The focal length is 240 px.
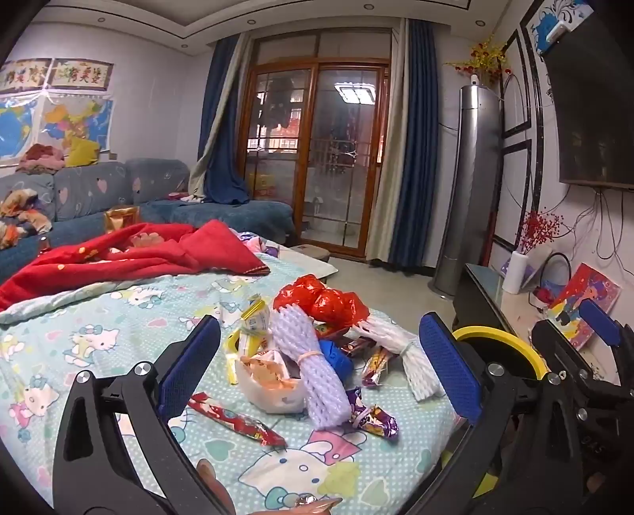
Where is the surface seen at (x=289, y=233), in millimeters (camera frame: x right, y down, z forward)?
(-295, -205, 2593)

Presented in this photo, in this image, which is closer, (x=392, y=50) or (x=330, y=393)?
(x=330, y=393)

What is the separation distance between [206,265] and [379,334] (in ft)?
1.39

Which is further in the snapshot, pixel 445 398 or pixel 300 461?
pixel 445 398

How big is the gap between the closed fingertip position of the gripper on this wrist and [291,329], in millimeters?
138

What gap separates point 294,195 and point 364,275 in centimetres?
117.6

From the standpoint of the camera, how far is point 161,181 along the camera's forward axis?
2.38 metres

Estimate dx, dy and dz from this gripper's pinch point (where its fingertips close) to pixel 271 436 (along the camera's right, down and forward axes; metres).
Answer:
(-0.041, 0.132, 0.042)

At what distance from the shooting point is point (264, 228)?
1998 millimetres

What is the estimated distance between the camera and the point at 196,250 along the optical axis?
52.9cm

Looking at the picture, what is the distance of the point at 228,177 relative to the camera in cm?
249.0

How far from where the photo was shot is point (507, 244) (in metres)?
1.40

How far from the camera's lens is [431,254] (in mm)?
2153

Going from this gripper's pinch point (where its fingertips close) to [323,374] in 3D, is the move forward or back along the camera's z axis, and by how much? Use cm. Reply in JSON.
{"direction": "forward", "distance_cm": 8.3}

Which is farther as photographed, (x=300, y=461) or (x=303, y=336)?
(x=303, y=336)

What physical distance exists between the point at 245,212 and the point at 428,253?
168.8cm

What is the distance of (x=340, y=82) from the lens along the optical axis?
2.19m

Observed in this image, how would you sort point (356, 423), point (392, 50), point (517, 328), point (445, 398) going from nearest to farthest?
point (356, 423) → point (445, 398) → point (517, 328) → point (392, 50)

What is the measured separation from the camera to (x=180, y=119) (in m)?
2.71

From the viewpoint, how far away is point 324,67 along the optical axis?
84.80 inches

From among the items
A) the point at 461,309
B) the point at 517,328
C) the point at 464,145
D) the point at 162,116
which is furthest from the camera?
the point at 162,116

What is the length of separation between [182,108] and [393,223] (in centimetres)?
321.9

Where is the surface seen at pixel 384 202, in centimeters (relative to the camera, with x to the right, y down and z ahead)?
(60.1, -44.6, 208.9)

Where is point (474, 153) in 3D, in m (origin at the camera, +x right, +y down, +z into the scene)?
(1.205, -0.758, 1.467)

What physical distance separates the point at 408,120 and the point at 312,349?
2.16 meters

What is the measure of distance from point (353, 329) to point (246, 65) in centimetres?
325.5

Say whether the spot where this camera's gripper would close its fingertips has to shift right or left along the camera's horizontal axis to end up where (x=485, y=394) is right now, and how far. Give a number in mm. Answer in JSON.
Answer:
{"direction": "right", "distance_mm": 55}
